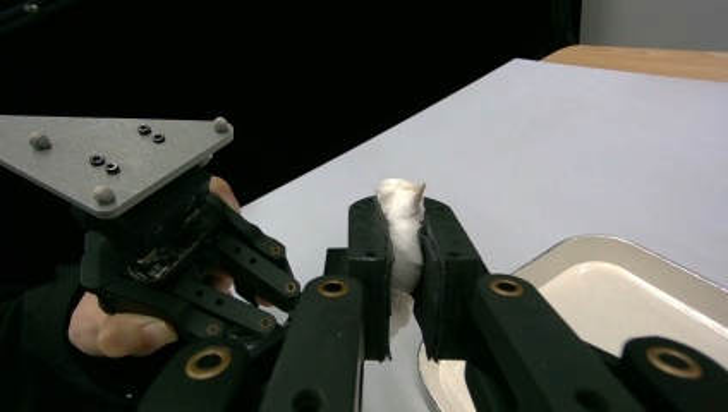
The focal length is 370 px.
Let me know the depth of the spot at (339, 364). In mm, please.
55 mm
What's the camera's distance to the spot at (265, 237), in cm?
19.9 cm
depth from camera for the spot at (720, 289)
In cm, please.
18.0 cm
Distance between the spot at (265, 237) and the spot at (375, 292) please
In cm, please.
13.0 cm
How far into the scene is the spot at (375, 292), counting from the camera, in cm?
8.1 cm
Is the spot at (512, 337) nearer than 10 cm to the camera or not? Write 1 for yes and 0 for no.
1
